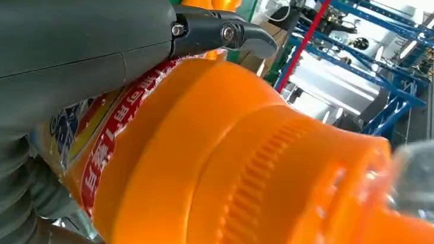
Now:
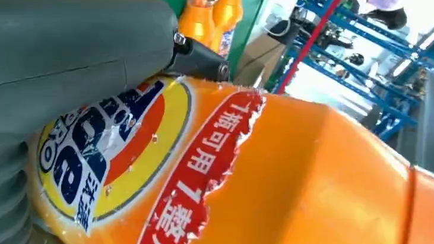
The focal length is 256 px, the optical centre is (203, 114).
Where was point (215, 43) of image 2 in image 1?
hidden
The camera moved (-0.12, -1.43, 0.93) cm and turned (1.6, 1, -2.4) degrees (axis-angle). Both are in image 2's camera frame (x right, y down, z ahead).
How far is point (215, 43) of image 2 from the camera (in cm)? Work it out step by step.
Same point in image 1: hidden, so can't triangulate
Depth by eye ≈ 51.4 cm
